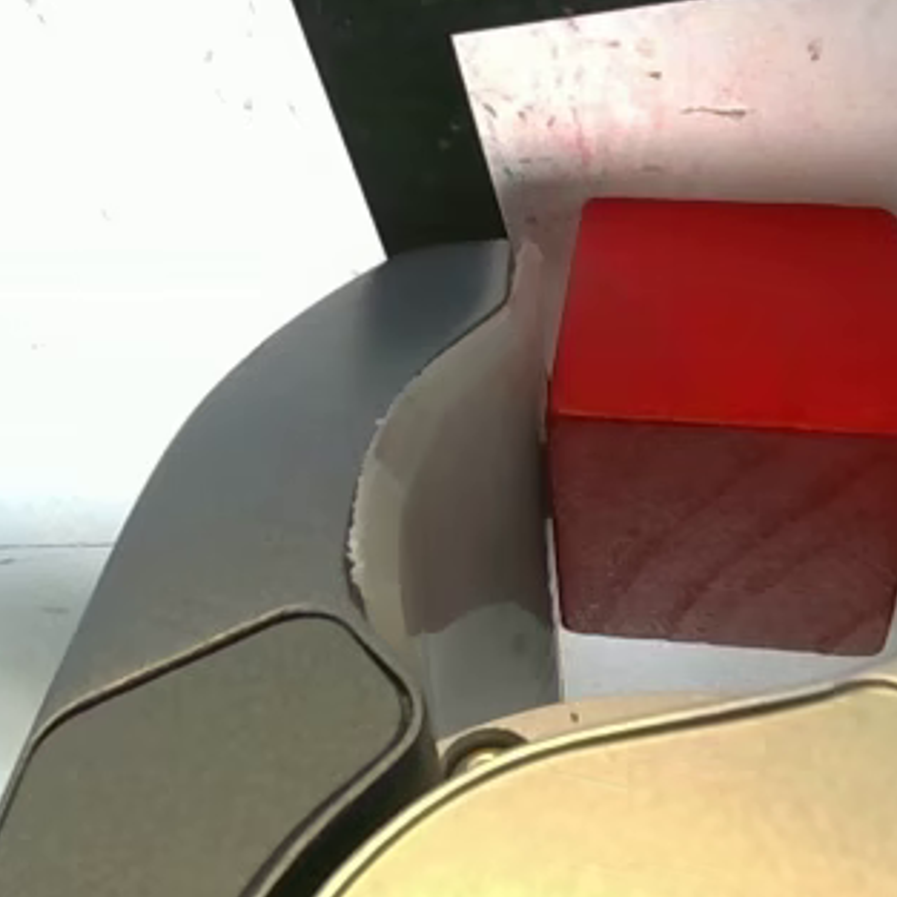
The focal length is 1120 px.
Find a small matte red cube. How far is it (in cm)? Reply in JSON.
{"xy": [737, 394], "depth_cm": 11.5}
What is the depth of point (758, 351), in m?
0.119
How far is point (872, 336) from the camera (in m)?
0.120
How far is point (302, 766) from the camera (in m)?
0.066
